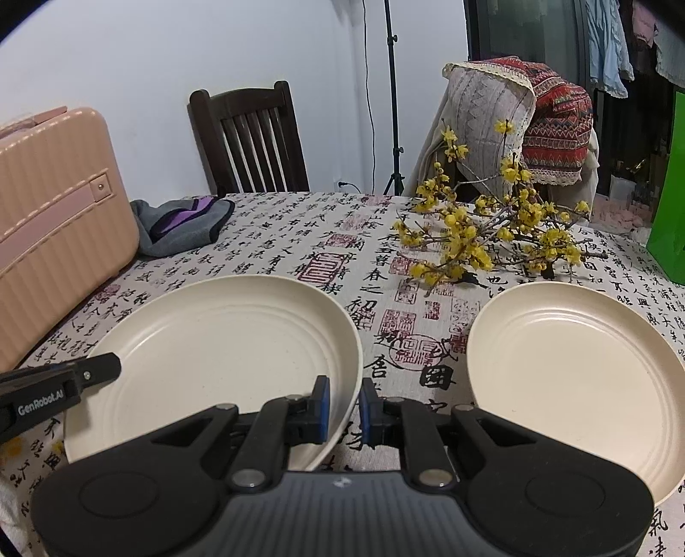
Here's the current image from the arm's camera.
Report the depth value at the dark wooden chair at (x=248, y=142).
about 76.5 centimeters
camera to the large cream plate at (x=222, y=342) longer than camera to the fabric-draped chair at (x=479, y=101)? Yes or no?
no
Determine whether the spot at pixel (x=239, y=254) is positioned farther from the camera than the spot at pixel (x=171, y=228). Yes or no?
no
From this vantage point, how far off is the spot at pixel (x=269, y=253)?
about 36.9 centimeters
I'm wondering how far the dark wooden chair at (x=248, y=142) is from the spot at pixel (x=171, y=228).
about 47.2 centimeters
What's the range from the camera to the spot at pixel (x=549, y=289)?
about 23.4 centimeters
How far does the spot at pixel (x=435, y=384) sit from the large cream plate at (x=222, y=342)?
about 14.9 centimeters
